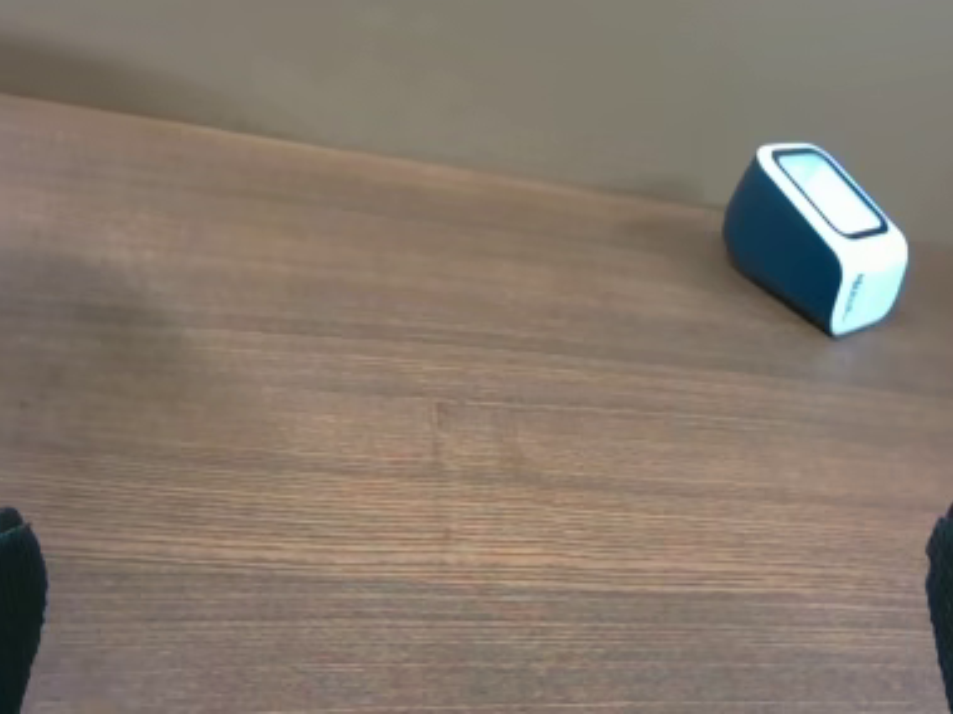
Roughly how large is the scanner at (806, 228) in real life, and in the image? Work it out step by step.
Actual span ≈ 13.2 cm
Opposite edges: (740, 182), (899, 293)
Span in pixels = sqrt((899 - 740)^2 + (293 - 182)^2) = 194 px
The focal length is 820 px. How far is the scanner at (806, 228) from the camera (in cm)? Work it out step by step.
Distance = focal length * actual span / span in pixels = 820 * 13.2 / 194 = 55.8 cm
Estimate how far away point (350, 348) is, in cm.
40.9
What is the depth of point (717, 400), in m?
0.450
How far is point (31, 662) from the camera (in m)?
0.086
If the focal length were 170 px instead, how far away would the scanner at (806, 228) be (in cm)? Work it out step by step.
Distance = focal length * actual span / span in pixels = 170 * 13.2 / 194 = 11.6 cm
